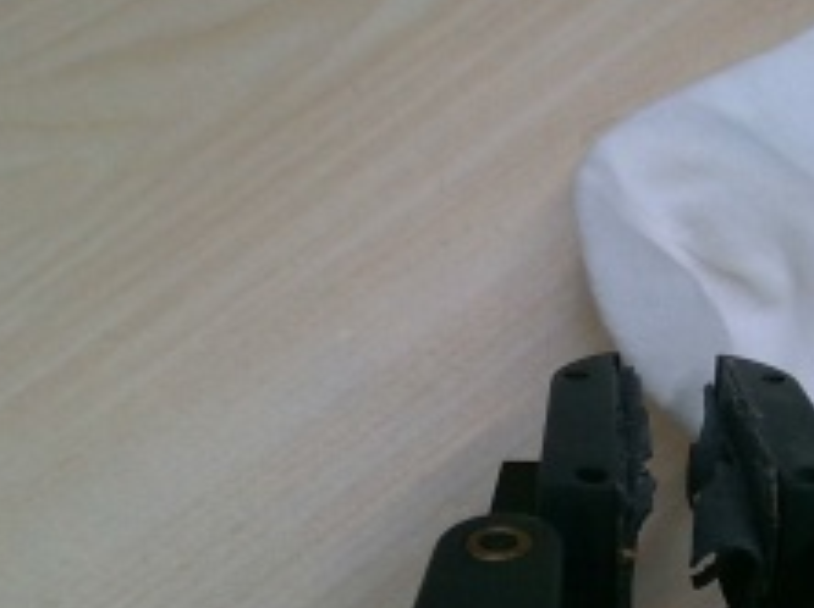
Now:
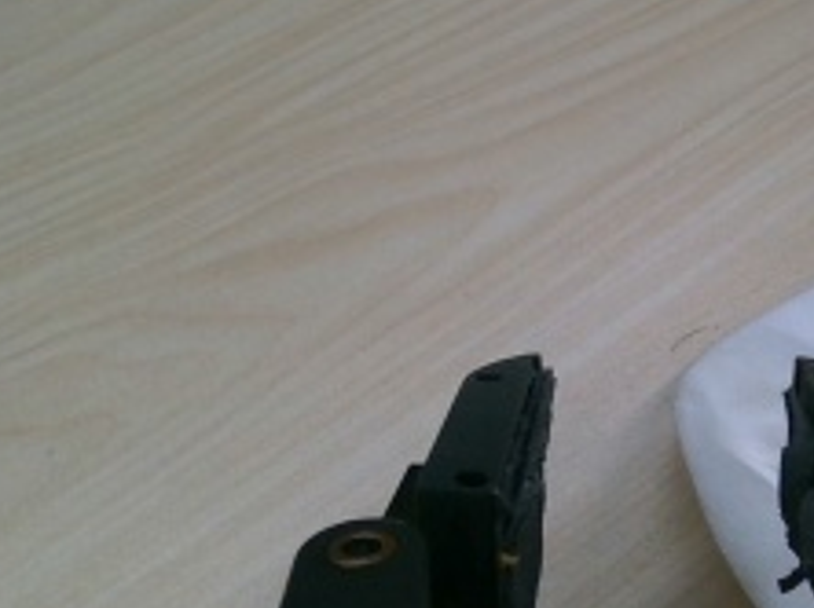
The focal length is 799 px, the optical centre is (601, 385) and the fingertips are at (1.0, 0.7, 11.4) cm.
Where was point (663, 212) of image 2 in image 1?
out of view
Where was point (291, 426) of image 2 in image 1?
[167, 236]
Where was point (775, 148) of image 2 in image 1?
out of view
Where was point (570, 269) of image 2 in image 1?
[471, 58]
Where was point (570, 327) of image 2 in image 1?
[472, 121]
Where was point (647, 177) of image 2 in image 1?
out of view
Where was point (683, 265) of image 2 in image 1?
[598, 48]
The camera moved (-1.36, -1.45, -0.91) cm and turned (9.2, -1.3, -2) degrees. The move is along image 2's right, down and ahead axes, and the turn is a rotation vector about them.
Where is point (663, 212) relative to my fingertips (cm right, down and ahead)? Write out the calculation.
In image 1: out of view, so can't triangulate
Estimated depth: about 18.6 cm
Right of the camera = (x - centre x) * depth / focal length = (663 - 601) * 18.6 / 799 = 1.4 cm
Down from the camera = (y - centre y) * depth / focal length = (212 - 385) * 18.6 / 799 = -4.0 cm
From the fingertips = (right, down, depth) - fingertips = (1.4, -4.0, 18.6) - (1.0, 0.7, 11.4) = (0.4, -4.7, 7.2) cm
Is that point where the fingertips would close? no
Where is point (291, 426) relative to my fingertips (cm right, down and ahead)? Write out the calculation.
In image 1: (167, 236)
Lens distortion: small
With the camera's turn undone = (167, 236) rotated by (-9.2, 1.3, 2) degrees = (201, 353)
Shift in x = 201 - 291 = -90 px
Pixels from centre = 201 - 601 = -400 px
Depth = (focal length * move right - pixels from centre * move ahead) / shift = (799 * (-1.36) - (-400) * (-0.91)) / (-90) = (-1086.64 - 364) / (-90) = -1450.64 / (-90) = 16.1 cm
Right of the camera = (x - centre x) * depth / focal length = (291 - 601) * 16.1 / 799 = -6.2 cm
Down from the camera = (y - centre y) * depth / focal length = (426 - 385) * 16.1 / 799 = 0.8 cm
From the fingertips = (right, down, depth) - fingertips = (-6.2, 0.8, 16.1) - (1.0, 0.7, 11.4) = (-7.2, 0.1, 4.7) cm
Is that point where the fingertips would close? no
